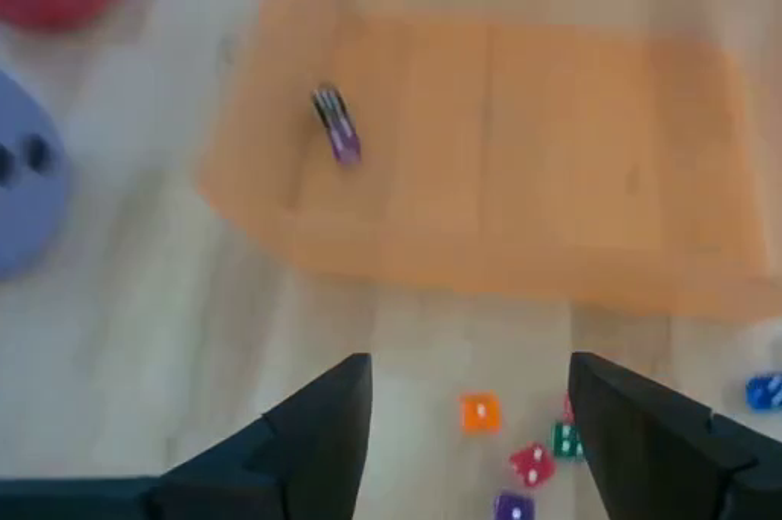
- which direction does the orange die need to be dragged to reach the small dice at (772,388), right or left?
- right
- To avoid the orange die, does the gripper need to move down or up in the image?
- up
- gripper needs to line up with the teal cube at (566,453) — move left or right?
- right
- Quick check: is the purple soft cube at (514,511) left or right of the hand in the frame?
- right
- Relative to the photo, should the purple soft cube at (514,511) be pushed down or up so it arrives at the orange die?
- up
